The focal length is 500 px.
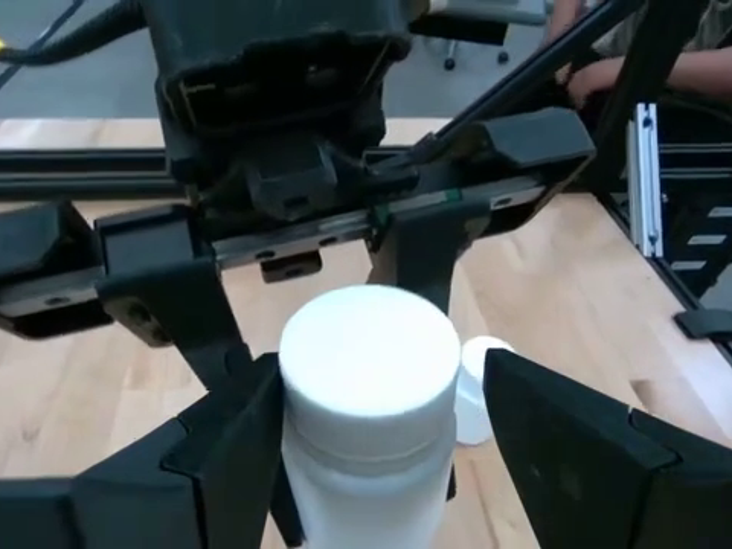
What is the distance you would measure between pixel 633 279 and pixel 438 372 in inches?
17.71

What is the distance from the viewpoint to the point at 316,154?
0.434 ft

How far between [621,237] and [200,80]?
1.704 ft

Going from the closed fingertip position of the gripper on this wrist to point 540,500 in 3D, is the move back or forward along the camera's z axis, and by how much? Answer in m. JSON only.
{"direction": "back", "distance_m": 0.025}

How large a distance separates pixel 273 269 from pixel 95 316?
0.06 meters

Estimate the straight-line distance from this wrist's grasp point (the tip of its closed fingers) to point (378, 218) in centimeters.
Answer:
5.2

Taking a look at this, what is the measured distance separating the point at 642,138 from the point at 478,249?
204 mm

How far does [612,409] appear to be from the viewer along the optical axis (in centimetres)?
7.6

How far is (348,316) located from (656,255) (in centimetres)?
49.8

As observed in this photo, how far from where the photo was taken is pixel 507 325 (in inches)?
16.46

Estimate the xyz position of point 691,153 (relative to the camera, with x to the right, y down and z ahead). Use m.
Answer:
(0.395, -0.148, 0.624)

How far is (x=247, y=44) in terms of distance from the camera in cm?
9.0

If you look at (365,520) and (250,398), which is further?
(365,520)

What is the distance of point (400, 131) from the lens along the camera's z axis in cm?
63.3

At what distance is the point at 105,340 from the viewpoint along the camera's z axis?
36.8cm

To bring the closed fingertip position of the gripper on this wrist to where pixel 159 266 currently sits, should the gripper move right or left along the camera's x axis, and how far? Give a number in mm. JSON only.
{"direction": "left", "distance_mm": 54}

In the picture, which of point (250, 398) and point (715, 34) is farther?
point (715, 34)

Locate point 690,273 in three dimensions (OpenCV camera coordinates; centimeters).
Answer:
(43.4, -0.1, 68.7)

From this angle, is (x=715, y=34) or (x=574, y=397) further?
(x=715, y=34)

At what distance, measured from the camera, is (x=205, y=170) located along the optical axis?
5.14 inches

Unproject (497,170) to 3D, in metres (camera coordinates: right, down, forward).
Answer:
(0.039, -0.031, 0.150)

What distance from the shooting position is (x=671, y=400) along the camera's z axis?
37.7cm

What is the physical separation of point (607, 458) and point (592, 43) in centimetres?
49.1

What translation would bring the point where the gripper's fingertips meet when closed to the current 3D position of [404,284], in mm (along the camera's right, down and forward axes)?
(7, -18, 29)

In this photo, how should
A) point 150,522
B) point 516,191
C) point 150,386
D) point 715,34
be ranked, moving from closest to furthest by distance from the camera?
point 150,522, point 516,191, point 150,386, point 715,34

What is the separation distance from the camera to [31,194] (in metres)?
0.48

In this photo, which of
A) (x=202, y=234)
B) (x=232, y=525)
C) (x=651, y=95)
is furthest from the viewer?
(x=651, y=95)
